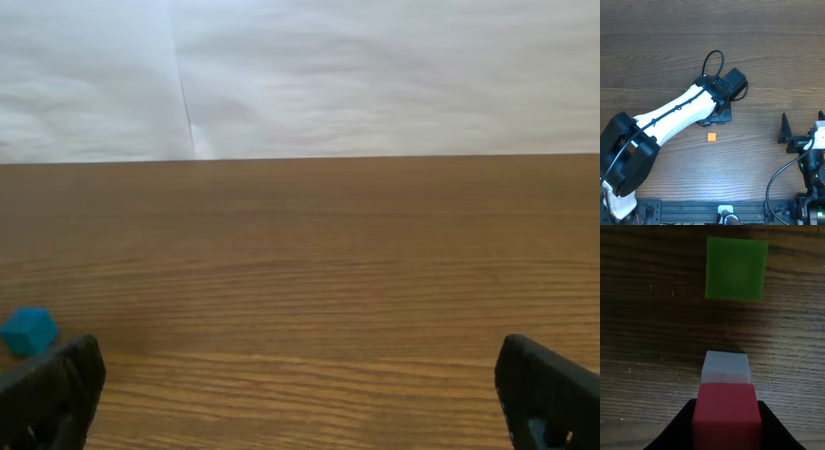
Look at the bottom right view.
<question>Measure the width of the green cube located at <736, 268> from the image. Report lengths in centimetres. Digits only.</question>
<answer>2.6</answer>
<question>Ranking the pale bluish cube located at <725, 368> and the red cube located at <727, 409> by distance from the camera, which comes out farther?</question>
<answer>pale bluish cube</answer>
<question>Compute the norm of the vector from the green cube located at <736, 268> to the pale bluish cube located at <725, 368>. Report lengths in centimetres. Digits only.</question>
<answer>5.1</answer>
